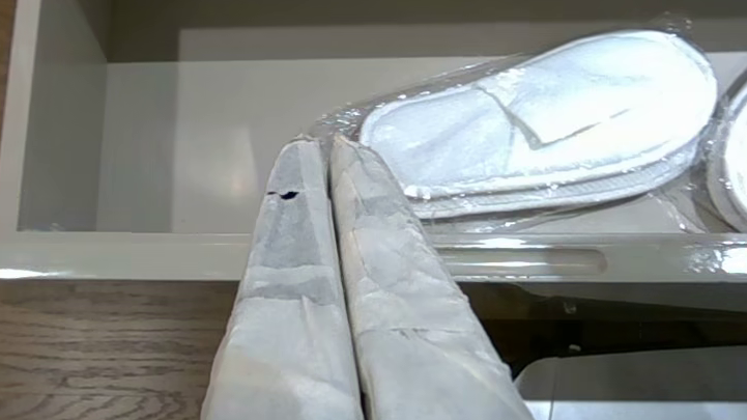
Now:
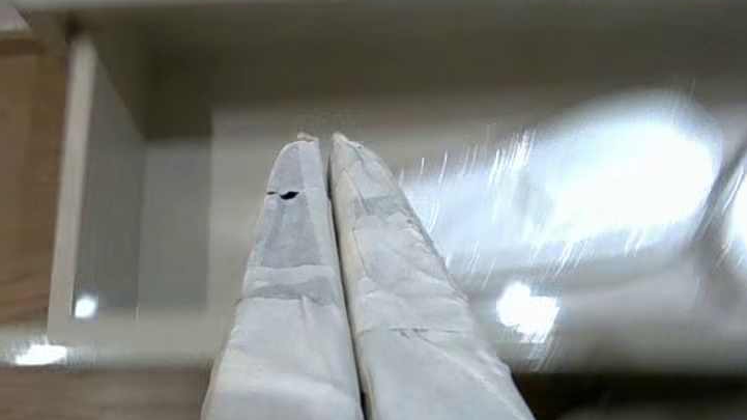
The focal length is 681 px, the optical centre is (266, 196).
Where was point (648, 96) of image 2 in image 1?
[643, 31]
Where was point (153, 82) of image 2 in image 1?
out of view
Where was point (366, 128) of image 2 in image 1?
[345, 51]
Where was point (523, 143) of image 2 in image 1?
[514, 71]
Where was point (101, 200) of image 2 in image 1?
[55, 114]
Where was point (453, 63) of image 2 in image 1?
out of view
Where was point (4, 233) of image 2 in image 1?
out of view
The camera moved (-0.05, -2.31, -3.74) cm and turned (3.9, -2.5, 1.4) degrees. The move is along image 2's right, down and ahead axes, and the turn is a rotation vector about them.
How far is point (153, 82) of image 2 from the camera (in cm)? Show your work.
In image 1: out of view, so can't triangulate
Depth by eye ≈ 64.5 cm
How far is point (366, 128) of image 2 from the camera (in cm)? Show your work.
In image 1: (345, 51)
Lens distortion: small
Without the rotation = (345, 51) rotated by (-3.9, 2.5, -1.4) degrees = (371, 96)
Shift in y = 96 - 128 = -32 px
Pixels from centre = 96 - 196 = -100 px
Depth = (focal length · move down - pixels from centre · move ahead) / shift = (681 · (-2.31) - (-100) · (-3.74)) / (-32) = (-1573.11 - 374) / (-32) = -1947.11 / (-32) = 60.8 cm
